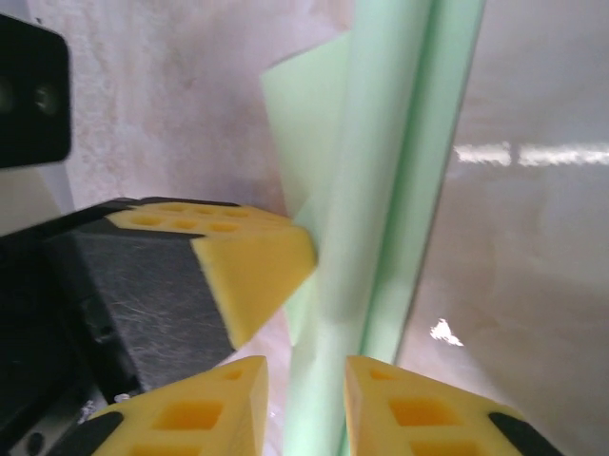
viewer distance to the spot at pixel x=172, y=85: 19.2 centimeters.
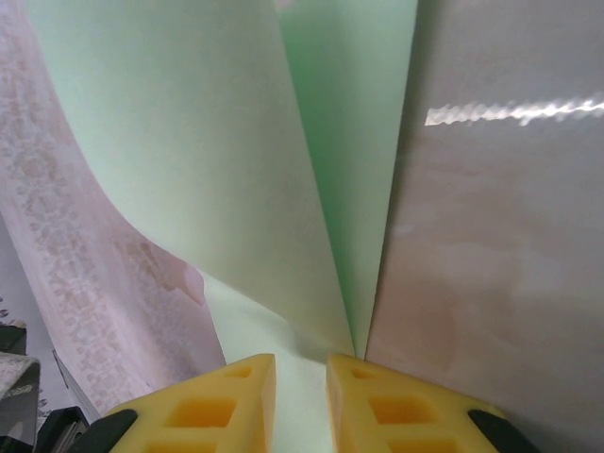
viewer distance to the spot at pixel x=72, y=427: 14.5 centimeters.
